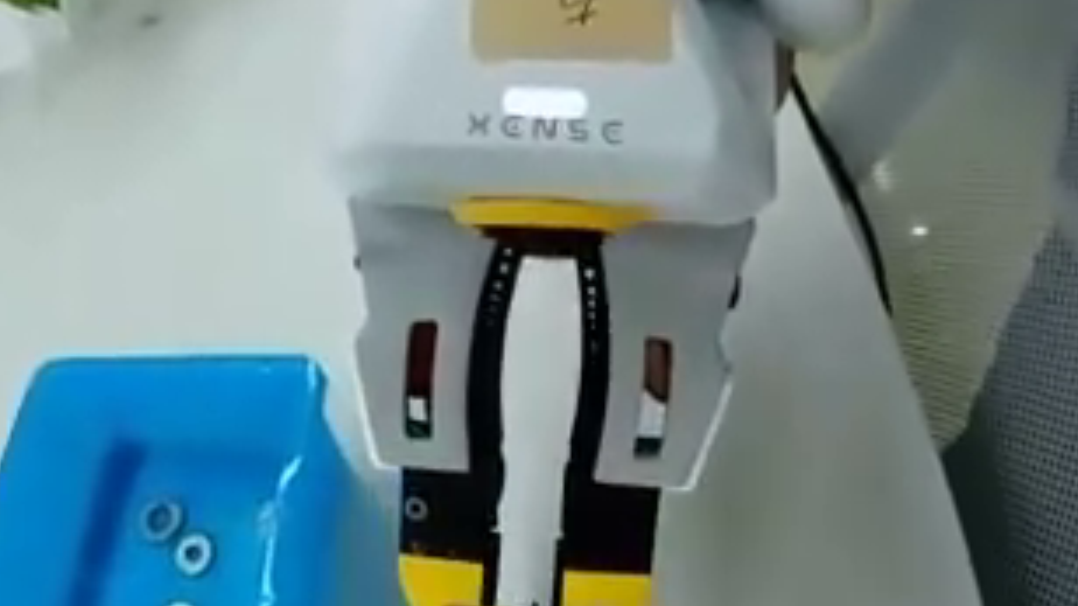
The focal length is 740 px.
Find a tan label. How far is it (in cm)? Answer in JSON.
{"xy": [537, 5], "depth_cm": 9.1}
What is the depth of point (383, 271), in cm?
16.0
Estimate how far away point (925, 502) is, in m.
0.232
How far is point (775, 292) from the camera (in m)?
0.306
